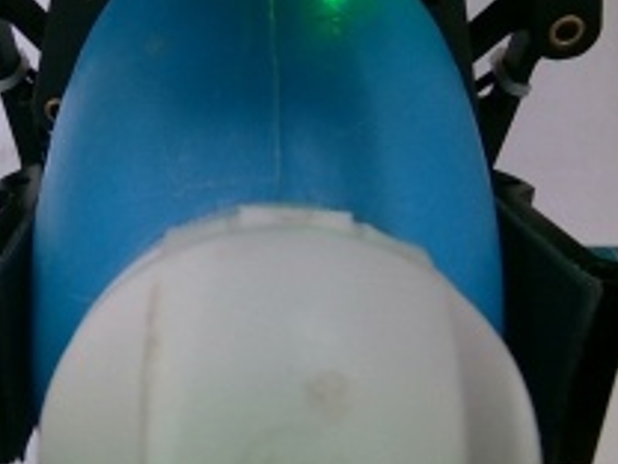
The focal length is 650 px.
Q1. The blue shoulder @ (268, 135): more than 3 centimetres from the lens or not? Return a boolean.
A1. true

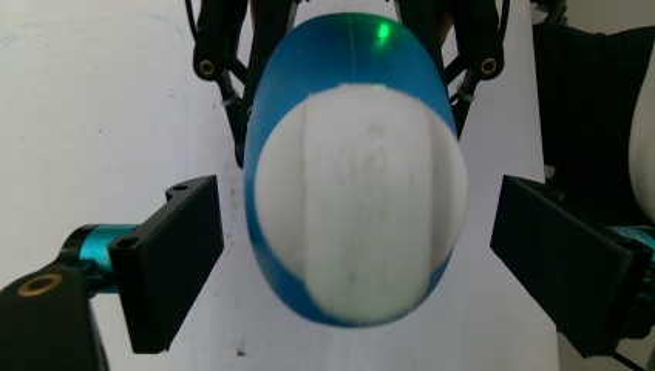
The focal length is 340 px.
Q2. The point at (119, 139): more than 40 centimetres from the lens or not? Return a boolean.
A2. false

